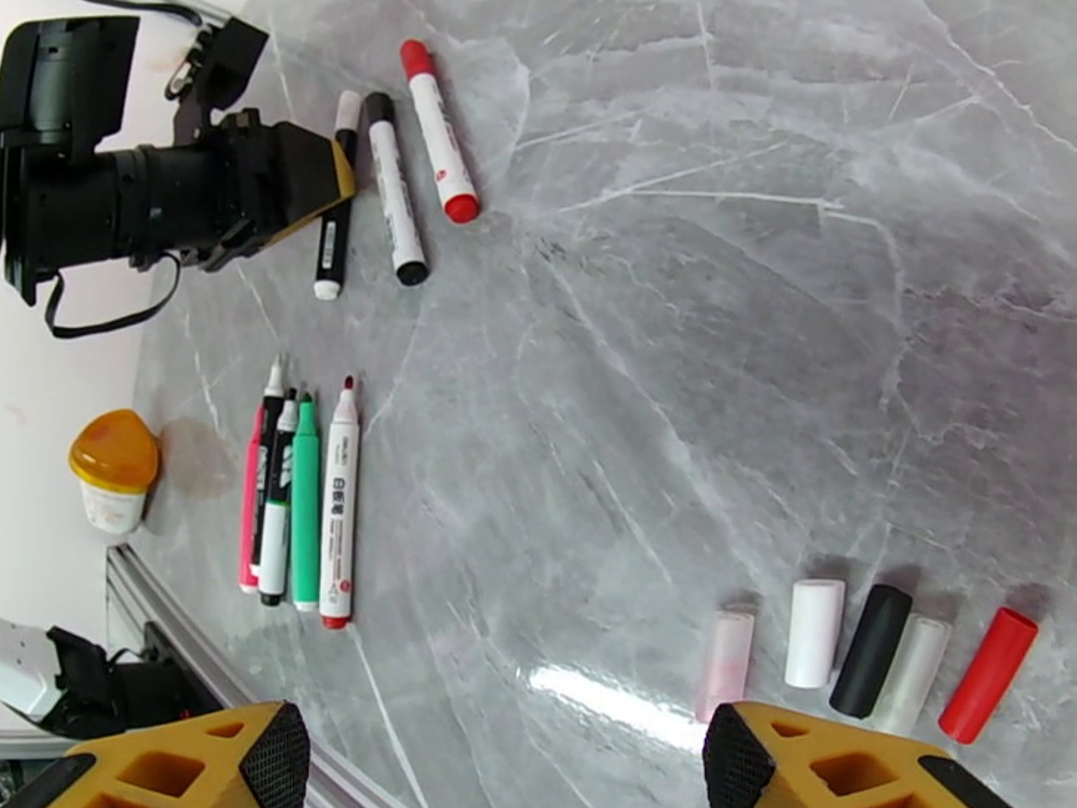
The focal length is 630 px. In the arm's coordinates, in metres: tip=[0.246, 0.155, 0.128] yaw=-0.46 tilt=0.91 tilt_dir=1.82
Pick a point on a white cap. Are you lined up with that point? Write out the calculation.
White cap: pixel (816, 619)
Where the gripper would land, going straight down: (750, 632)
Error right in the image ≈ 0.023 m
Error up in the image ≈ 0.005 m
Image right, in the arm's axes = (cos(yaw), sin(yaw)) = (cos(-0.46), sin(-0.46)) = (0.896, -0.444)
Image up, in the arm's axes = (-sin(yaw), cos(yaw)) = (0.444, 0.896)
Move = error right * image right + error up * image up = 0.023 * (0.896, -0.444) + 0.005 * (0.444, 0.896) = (0.023, -0.006) m
Goal = tip + move = (0.246, 0.155) + (0.023, -0.006) = (0.269, 0.149) m
Distance to move = sqrt(0.023^2 + (-0.006)^2) = 0.024 m
Lined up (within 0.02 m)? 0.024 >= 0.02, so no
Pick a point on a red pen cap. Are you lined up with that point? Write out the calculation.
Red pen cap: pixel (1009, 638)
Where the gripper would land, going straight down: (750, 632)
Error right in the image ≈ 0.085 m
Error up in the image ≈ -0.005 m
Image right, in the arm's axes = (cos(yaw), sin(yaw)) = (cos(-0.46), sin(-0.46)) = (0.896, -0.444)
Image up, in the arm's axes = (-sin(yaw), cos(yaw)) = (0.444, 0.896)
Move = error right * image right + error up * image up = 0.085 * (0.896, -0.444) + (-0.005) * (0.444, 0.896) = (0.074, -0.042) m
Goal = tip + move = (0.246, 0.155) + (0.074, -0.042) = (0.320, 0.113) m
Distance to move = sqrt(0.074^2 + (-0.042)^2) = 0.085 m
Lined up (within 0.02 m)? 0.085 >= 0.02, so no
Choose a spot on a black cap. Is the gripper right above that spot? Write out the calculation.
Black cap: pixel (377, 105)
Where the gripper would land, going straight down: (750, 632)
Error right in the image ≈ -0.186 m
Error up in the image ≈ 0.278 m
Image right, in the arm's axes = (cos(yaw), sin(yaw)) = (cos(-0.46), sin(-0.46)) = (0.896, -0.444)
Image up, in the arm's axes = (-sin(yaw), cos(yaw)) = (0.444, 0.896)
Move = error right * image right + error up * image up = -0.186 * (0.896, -0.444) + 0.278 * (0.444, 0.896) = (-0.043, 0.332) m
Goal = tip + move = (0.246, 0.155) + (-0.043, 0.332) = (0.203, 0.487) m
Distance to move = sqrt((-0.043)^2 + 0.332^2) = 0.335 m
Lined up (within 0.02 m)? 0.335 >= 0.02, so no
